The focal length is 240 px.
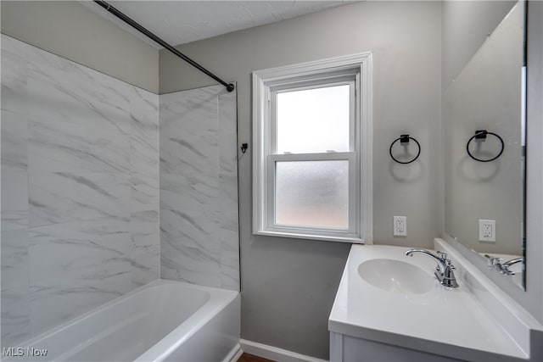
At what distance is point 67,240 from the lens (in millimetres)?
1559

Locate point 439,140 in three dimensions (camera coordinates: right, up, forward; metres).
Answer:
(1.03, 0.25, 1.46)

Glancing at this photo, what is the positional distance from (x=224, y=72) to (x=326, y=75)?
844 mm

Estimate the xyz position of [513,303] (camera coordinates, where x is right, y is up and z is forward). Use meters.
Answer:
(0.72, -0.36, 0.70)

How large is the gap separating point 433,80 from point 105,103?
229 centimetres

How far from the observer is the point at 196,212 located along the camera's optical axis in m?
2.09

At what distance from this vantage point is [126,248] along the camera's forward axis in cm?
194

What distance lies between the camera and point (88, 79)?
1694mm

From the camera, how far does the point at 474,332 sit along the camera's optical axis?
698mm

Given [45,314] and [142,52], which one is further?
[142,52]

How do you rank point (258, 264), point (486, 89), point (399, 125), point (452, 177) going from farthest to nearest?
point (258, 264) > point (399, 125) > point (452, 177) > point (486, 89)

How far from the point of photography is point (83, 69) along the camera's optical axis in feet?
5.46

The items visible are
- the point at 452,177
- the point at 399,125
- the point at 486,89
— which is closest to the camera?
the point at 486,89

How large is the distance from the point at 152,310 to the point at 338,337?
1.82m

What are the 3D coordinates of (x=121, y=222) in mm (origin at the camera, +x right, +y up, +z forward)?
(-1202, -334, 1905)

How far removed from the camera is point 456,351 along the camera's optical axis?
64 centimetres

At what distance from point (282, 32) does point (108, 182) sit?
1755 millimetres

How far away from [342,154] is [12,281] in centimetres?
213

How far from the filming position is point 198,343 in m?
1.47

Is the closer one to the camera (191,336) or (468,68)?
(468,68)

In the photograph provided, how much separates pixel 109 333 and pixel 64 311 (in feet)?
1.14

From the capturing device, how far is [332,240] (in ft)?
5.46

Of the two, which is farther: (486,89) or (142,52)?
(142,52)
